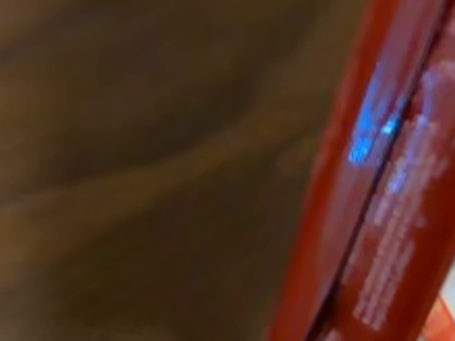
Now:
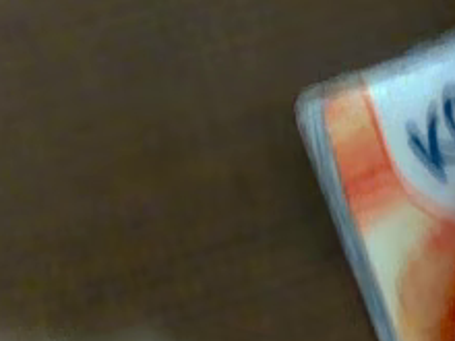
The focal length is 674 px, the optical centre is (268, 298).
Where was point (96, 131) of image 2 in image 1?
[243, 320]
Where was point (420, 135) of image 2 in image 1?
out of view
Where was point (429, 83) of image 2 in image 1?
out of view
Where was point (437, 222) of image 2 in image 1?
out of view
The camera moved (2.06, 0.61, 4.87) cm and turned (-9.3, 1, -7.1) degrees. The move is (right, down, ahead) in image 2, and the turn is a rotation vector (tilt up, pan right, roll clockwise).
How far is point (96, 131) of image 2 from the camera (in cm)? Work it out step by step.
In image 1: (243, 320)
Lens distortion: small
Without the rotation = (243, 320) rotated by (9.3, -1, 7.1) degrees = (235, 206)
Parallax in x = 235 - 96 = 139 px
Pixels from centre = 235 - 268 = -33 px
Depth = (focal length × move right - pixels from centre × move ahead) / parallax = (674 × 2.06 - (-33) × 4.87) / 139 = (1388.44 - (-160.71)) / 139 = 1549.15 / 139 = 11.1 cm
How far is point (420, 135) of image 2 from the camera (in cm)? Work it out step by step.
In image 1: out of view, so can't triangulate
Depth by eye ≈ 9.2 cm
